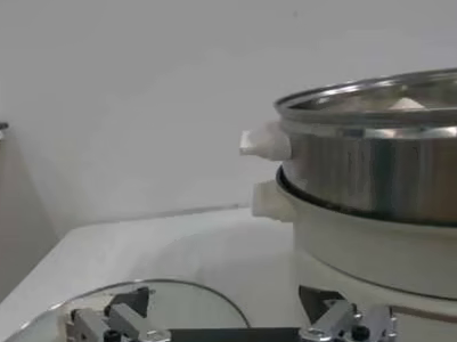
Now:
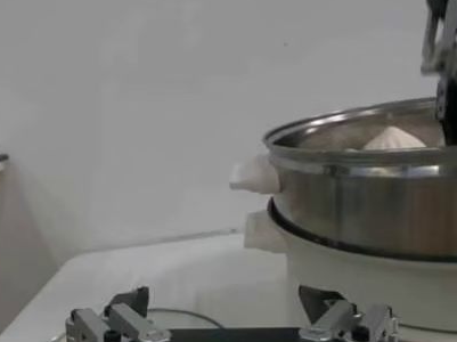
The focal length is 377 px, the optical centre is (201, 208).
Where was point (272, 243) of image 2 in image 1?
[282, 211]
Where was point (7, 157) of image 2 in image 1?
[7, 126]
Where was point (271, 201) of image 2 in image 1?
[280, 170]
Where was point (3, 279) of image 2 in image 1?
[4, 250]
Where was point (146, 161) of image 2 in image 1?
[149, 132]
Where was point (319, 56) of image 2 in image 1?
[330, 26]
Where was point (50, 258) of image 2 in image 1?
[51, 229]
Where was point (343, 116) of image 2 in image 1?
[356, 87]
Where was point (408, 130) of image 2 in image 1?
[421, 102]
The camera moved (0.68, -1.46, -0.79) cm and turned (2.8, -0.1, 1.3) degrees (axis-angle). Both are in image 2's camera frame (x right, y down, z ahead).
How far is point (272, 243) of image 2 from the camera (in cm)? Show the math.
Match in image 1: (282, 211)
Lens distortion: small
Corrected for the turn = (282, 211) rotated by (-2.8, 0.1, -1.3) degrees = (283, 228)
Parallax in y = 228 - 243 = -15 px
Pixels from centre = 228 - 208 = 20 px
Depth = (focal length * move down - pixels from centre * move ahead) / parallax = (377 * (-1.46) - 20 * (-0.79)) / (-15) = (-550.42 - (-15.8)) / (-15) = -534.62 / (-15) = 35.6 cm
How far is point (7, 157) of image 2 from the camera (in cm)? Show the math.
Match in image 1: (7, 126)
Lens distortion: small
Corrected for the turn = (7, 126) rotated by (-2.8, 0.1, -1.3) degrees = (8, 150)
Parallax in y = 150 - 157 = -7 px, too small to triangulate
Depth ≈ 74.4 cm
